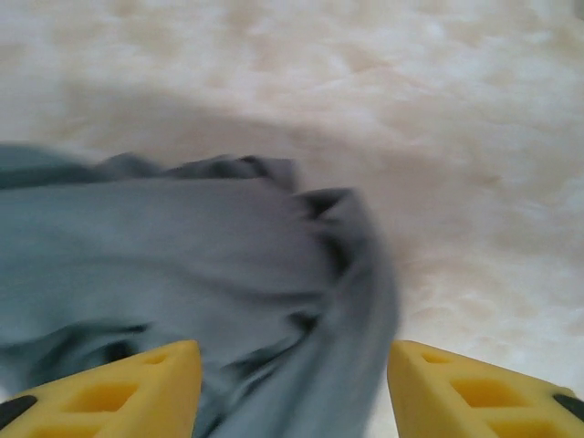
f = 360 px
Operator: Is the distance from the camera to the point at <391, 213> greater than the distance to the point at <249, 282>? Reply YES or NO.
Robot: YES
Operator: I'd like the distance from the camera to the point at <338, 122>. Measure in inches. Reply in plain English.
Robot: The distance between the lens and the point at <338, 122> is 11.8 in.
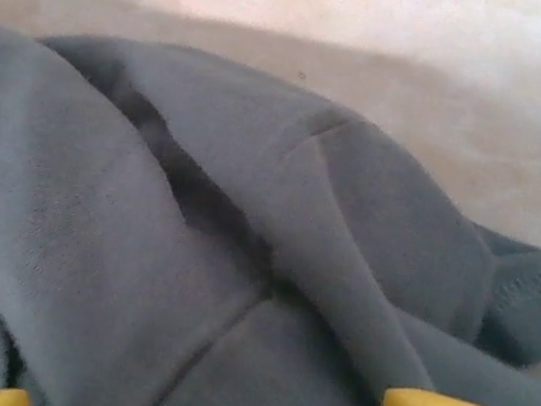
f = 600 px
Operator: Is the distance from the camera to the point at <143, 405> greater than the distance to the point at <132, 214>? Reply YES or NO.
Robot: NO
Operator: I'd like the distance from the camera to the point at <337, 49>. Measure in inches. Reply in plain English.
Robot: The distance between the lens and the point at <337, 49> is 7.9 in.
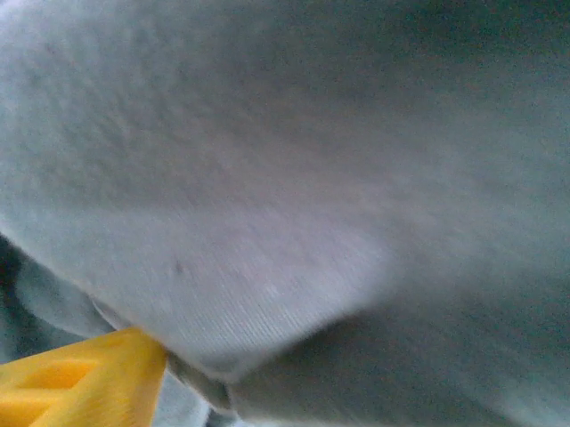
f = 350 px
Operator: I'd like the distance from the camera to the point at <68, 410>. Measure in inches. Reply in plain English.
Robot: The distance between the lens and the point at <68, 410> is 2.2 in.
